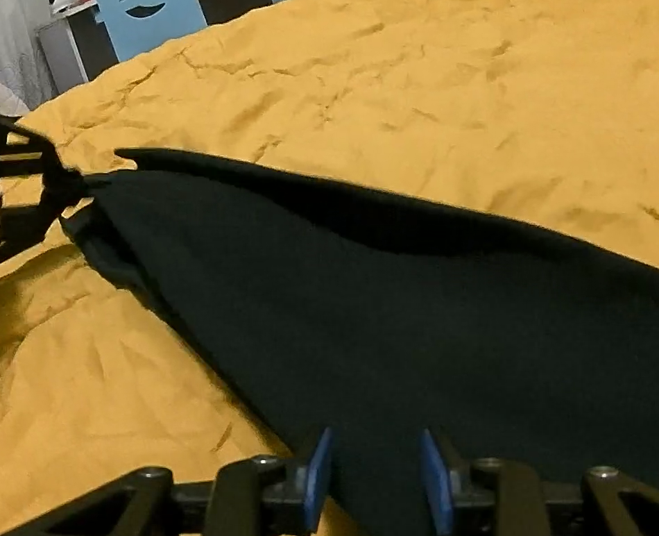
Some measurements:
**From the viewpoint of this shot, is the spot at pixel (489, 107) under 26 centimetres away? (yes/no)**
No

**I'd like the distance from the camera to the spot at pixel (354, 96). Round it. Say it as you would aloud.**
Fifty-two centimetres

**From the camera's viewpoint, is the spot at pixel (424, 165) closer in than the spot at pixel (105, 88)? (yes/no)**
Yes

**depth of the spot at pixel (295, 71)
Round it. Say it as you would aloud.**
Sixty-two centimetres

**How far is the spot at pixel (194, 450) from me, looking through this camera? Round it. Say it as you would aloud.**
Twenty-one centimetres

**What distance is the spot at pixel (101, 412) from the camera at? Round it. Say it as you would aloud.**
Twenty-three centimetres

**Between the spot at pixel (354, 96) and the spot at pixel (489, 107), what's the distance? Round it. Say it as you would aloud.**
Fifteen centimetres

